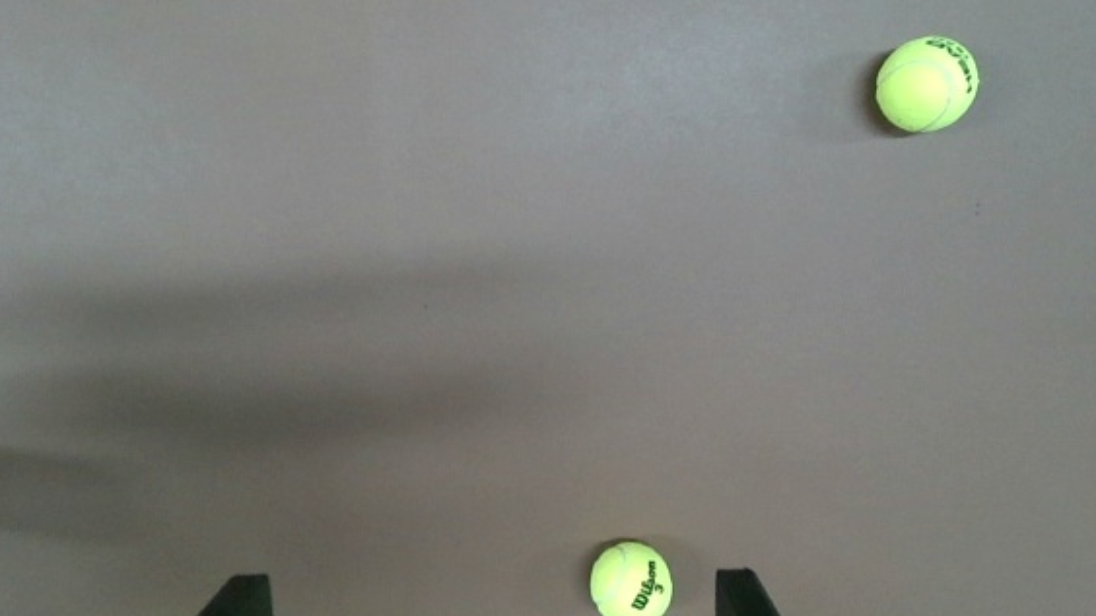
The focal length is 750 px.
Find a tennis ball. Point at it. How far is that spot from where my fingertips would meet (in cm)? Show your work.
Where the fingertips would meet: at (495, 581), depth ≈ 16.4 cm
Tennis ball: at (925, 80), depth ≈ 52.0 cm
Ahead = object depth − fingertip depth = 52.0 − 16.4 = 35.6 cm
Right of the fingertips ≈ 27.6 cm
Down from the fingertips ≈ -21.8 cm
Straight-line distance = √(ahead² + right² + down²) = √(35.6² + 27.6² + (-21.8)²) = 50.0 cm
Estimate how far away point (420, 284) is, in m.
0.62
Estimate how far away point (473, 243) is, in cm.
60.9
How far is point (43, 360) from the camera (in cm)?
63.7
